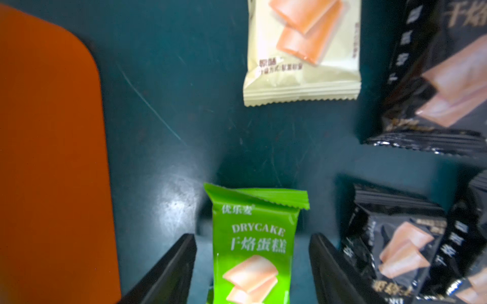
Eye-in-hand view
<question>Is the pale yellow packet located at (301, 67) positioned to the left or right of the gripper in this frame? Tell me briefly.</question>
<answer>Right, no doubt.</answer>
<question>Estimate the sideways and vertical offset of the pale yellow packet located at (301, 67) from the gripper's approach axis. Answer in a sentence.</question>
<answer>Move the gripper 0.8 in to the right and 3.3 in up.</answer>
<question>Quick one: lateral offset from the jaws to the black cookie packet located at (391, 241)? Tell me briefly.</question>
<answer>Close to 2.8 in to the right.</answer>
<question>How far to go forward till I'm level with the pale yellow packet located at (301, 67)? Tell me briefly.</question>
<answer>Approx. 0.8 in.</answer>
